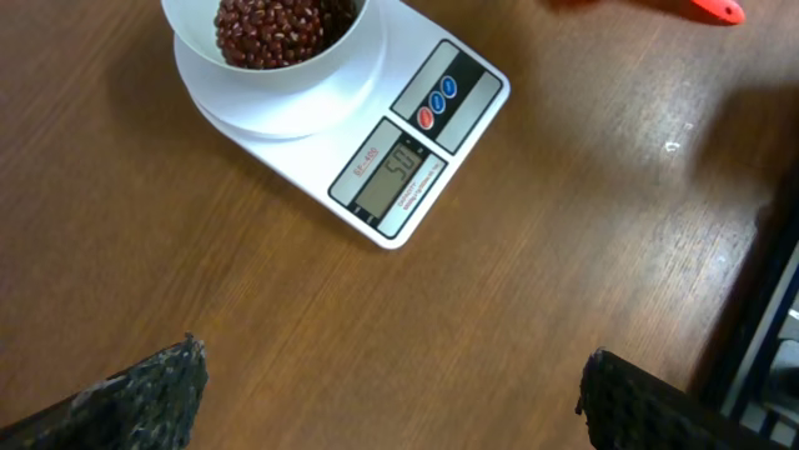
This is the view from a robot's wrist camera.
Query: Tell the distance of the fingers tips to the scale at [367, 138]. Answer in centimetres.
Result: 20.8 cm
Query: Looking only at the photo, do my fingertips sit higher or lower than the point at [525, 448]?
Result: higher
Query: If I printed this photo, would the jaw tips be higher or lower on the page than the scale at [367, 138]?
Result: lower
